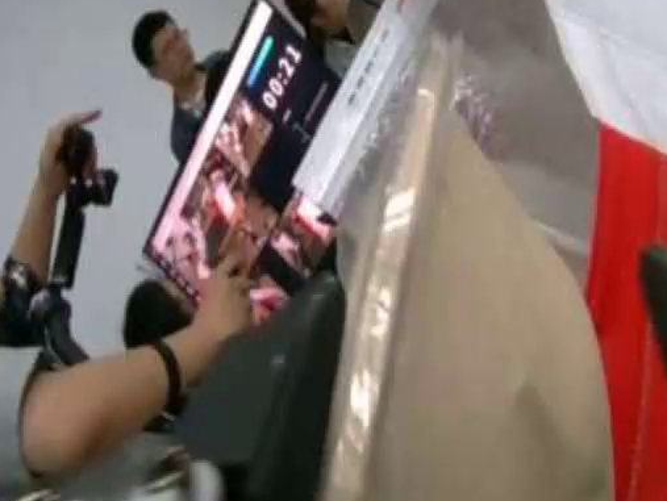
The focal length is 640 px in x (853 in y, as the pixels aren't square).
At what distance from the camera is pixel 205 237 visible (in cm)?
137.4

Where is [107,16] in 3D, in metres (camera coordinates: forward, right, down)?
(3.646, -1.167, -0.931)

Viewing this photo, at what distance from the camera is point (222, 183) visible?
51.81 inches

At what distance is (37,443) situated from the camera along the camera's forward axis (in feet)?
2.516

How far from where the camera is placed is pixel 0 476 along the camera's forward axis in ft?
2.591

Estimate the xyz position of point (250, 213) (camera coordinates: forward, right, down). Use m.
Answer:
(1.321, -0.154, -0.055)

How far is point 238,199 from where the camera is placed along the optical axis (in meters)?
1.318

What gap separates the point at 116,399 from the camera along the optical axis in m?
0.814

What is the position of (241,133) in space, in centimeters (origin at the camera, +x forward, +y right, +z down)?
(126.4, -16.4, -16.6)

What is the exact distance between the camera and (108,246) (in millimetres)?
3055

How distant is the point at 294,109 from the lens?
4.001 feet

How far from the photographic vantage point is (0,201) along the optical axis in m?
2.946
